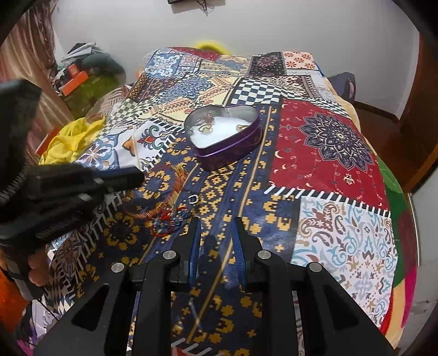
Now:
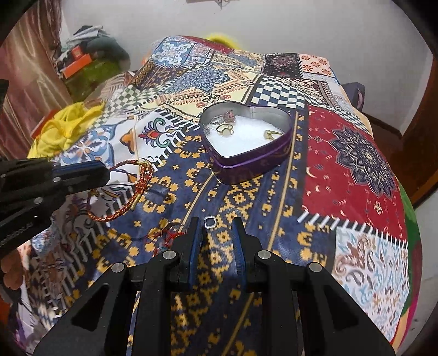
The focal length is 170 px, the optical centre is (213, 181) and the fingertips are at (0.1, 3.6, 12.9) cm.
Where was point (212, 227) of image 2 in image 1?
[194, 202]
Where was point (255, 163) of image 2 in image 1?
[228, 151]
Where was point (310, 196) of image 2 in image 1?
[276, 173]
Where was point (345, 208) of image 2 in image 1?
[310, 180]
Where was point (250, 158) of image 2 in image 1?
[222, 147]
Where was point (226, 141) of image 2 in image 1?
[207, 139]
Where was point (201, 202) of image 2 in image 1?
[187, 186]
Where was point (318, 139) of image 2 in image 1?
[288, 127]
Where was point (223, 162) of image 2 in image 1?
[201, 153]
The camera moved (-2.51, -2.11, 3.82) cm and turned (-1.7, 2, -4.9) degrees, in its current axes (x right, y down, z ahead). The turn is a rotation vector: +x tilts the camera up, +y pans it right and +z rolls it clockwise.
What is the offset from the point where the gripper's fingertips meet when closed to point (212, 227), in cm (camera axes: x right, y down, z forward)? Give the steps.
In image 1: (194, 202)
Lens distortion: small
With the camera's turn undone = (194, 202) rotated by (1.7, -2, 4.9) degrees = (187, 195)
Disparity in y = 195 - 227 = -32 px
Pixels from centre = 195 - 181 = 14 px
Depth = (focal length * move down - pixels from centre * move ahead) / disparity = (170 * (-2.11) - 14 * 3.82) / (-32) = (-358.7 - 53.48) / (-32) = -412.18 / (-32) = 12.9 cm
Right of the camera = (x - centre x) * depth / focal length = (212 - 213) * 12.9 / 170 = -0.1 cm
Down from the camera = (y - centre y) * depth / focal length = (227 - 181) * 12.9 / 170 = 3.5 cm
Offset = (right, down, depth) - fingertips = (-0.1, 3.5, 12.9) - (0.1, 3.6, 12.9) = (-0.2, -0.1, 0.0) cm
Would the fingertips close on that exact spot? yes
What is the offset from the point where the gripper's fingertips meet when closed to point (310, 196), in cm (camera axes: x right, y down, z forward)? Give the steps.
In image 1: (276, 173)
Lens distortion: too large to triangulate
Depth ≈ 13.3 cm
Right of the camera ≈ 8.6 cm
Down from the camera ≈ 1.4 cm
Offset = (right, down, depth) - fingertips = (8.6, 1.4, 13.3) - (0.1, 3.6, 12.9) = (8.5, -2.2, 0.4) cm
Would the fingertips close on that exact spot? no
